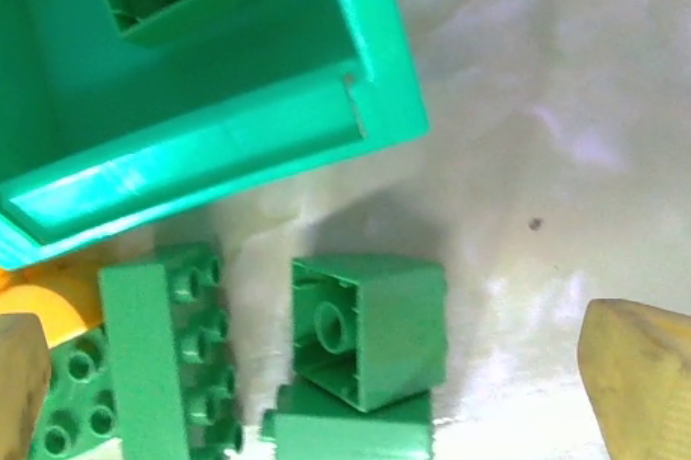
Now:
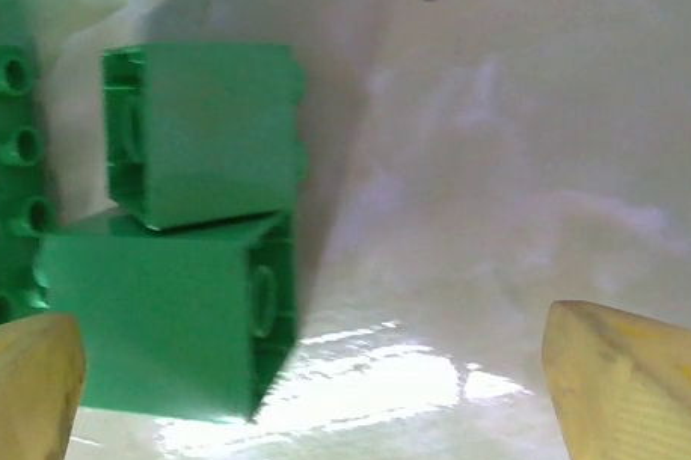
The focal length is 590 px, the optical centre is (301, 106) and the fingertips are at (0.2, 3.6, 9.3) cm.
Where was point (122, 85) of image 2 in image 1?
[306, 284]
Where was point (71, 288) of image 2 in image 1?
[298, 456]
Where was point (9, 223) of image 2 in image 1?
[216, 390]
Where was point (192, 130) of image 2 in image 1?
[385, 338]
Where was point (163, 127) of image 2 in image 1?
[371, 339]
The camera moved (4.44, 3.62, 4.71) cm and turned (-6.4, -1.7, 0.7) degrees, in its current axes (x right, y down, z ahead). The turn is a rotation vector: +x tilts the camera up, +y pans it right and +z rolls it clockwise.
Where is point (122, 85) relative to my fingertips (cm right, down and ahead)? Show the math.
Same point in image 1: (306, 284)
Lens distortion: small
With the camera's turn undone = (306, 284) rotated by (6.4, 1.7, -0.7) degrees = (325, 214)
Shift in x = 325 - 122 = 203 px
Pixels from centre = 325 - 301 = 24 px
Depth = (focal length × move right - pixels from centre × move ahead) / shift = (590 × 4.44 - 24 × 4.71) / 203 = (2619.6 - 113.04) / 203 = 2506.56 / 203 = 12.3 cm
Right of the camera = (x - centre x) × depth / focal length = (122 - 301) × 12.3 / 590 = -3.7 cm
Down from the camera = (y - centre y) × depth / focal length = (85 - 106) × 12.3 / 590 = -0.4 cm
Offset = (right, down, depth) - fingertips = (-3.7, -0.4, 12.3) - (0.2, 3.6, 9.3) = (-3.9, -4.0, 3.0) cm
Would the fingertips close on that exact spot? no
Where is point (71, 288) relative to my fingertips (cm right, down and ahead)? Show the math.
Same point in image 1: (298, 456)
Lens distortion: small
With the camera's turn undone = (298, 456) rotated by (6.4, 1.7, -0.7) degrees = (319, 372)
Shift in x = 319 - 71 = 248 px
Pixels from centre = 319 - 301 = 18 px
Depth = (focal length × move right - pixels from centre × move ahead) / shift = (590 × 4.44 - 18 × 4.71) / 248 = (2619.6 - 84.78) / 248 = 2534.82 / 248 = 10.2 cm
Right of the camera = (x - centre x) × depth / focal length = (71 - 301) × 10.2 / 590 = -4.0 cm
Down from the camera = (y - centre y) × depth / focal length = (288 - 106) × 10.2 / 590 = 3.1 cm
Offset = (right, down, depth) - fingertips = (-4.0, 3.1, 10.2) - (0.2, 3.6, 9.3) = (-4.2, -0.5, 0.9) cm
Would the fingertips close on that exact spot? maybe
